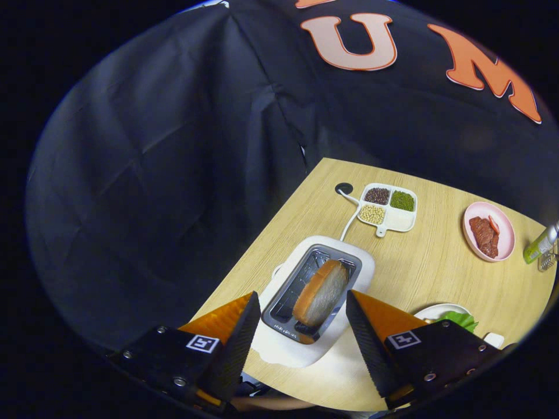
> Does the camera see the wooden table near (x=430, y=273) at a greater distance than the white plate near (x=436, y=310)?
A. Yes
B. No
A
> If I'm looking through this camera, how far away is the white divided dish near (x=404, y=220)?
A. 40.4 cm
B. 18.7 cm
A
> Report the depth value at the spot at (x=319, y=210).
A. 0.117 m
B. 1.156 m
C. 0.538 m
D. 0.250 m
C
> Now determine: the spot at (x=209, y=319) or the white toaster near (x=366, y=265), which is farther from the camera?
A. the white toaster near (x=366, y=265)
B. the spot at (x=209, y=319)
A
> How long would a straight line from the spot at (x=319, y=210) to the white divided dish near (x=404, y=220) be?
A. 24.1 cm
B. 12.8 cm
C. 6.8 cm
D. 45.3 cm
A
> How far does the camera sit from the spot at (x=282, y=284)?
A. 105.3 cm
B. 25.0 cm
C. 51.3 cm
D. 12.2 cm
B
